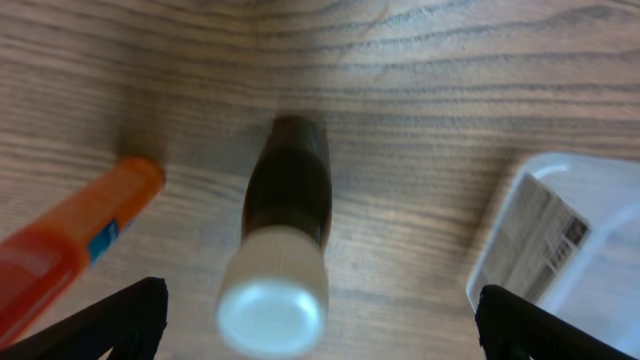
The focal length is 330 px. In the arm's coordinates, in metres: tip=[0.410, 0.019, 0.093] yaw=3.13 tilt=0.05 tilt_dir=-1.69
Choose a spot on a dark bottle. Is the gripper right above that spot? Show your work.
Dark bottle: pixel (274, 291)
Where the gripper would land: (318, 296)
Error right in the image ~ -0.011 m
Error up in the image ~ 0.015 m
Image right, in the arm's axes = (cos(yaw), sin(yaw)) = (cos(3.13), sin(3.13)) = (-1.000, 0.012)
Image up, in the arm's axes = (-sin(yaw), cos(yaw)) = (-0.012, -1.000)
Move = error right * image right + error up * image up = -0.011 * (-1.000, 0.012) + 0.015 * (-0.012, -1.000) = (0.011, -0.015) m
Goal = tip + move = (0.410, 0.019) + (0.011, -0.015) = (0.421, 0.004) m
Length of the move = sqrt(0.011**2 + (-0.015)**2) = 0.019 m
Lined up (within 0.02 m)? 0.019 < 0.02, so yes
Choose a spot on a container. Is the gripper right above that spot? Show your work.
Container: pixel (561, 255)
Where the gripper would land: (318, 296)
Error right in the image ~ 0.102 m
Error up in the image ~ -0.012 m, ignoring height (the point only appears above the landing spot because of the viewpoint)
Image right, in the arm's axes = (cos(yaw), sin(yaw)) = (cos(3.13), sin(3.13)) = (-1.000, 0.012)
Image up, in the arm's axes = (-sin(yaw), cos(yaw)) = (-0.012, -1.000)
Move = error right * image right + error up * image up = 0.102 * (-1.000, 0.012) + (-0.012) * (-0.012, -1.000) = (-0.102, 0.013) m
Goal = tip + move = (0.410, 0.019) + (-0.102, 0.013) = (0.308, 0.032) m
Length of the move = sqrt((-0.102)**2 + 0.013**2) = 0.103 m
Lined up (within 0.02 m)? 0.103 >= 0.02, so no
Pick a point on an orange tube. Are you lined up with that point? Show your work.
Orange tube: pixel (52, 249)
Where the gripper would land: (318, 296)
Error right in the image ~ -0.095 m
Error up in the image ~ 0.000 m
Image right, in the arm's axes = (cos(yaw), sin(yaw)) = (cos(3.13), sin(3.13)) = (-1.000, 0.012)
Image up, in the arm's axes = (-sin(yaw), cos(yaw)) = (-0.012, -1.000)
Move = error right * image right + error up * image up = -0.095 * (-1.000, 0.012) + 0.000 * (-0.012, -1.000) = (0.095, -0.001) m
Goal = tip + move = (0.410, 0.019) + (0.095, -0.001) = (0.505, 0.018) m
Length of the move = sqrt(0.095**2 + (-0.001)**2) = 0.095 m
Lined up (within 0.02 m)? 0.095 >= 0.02, so no
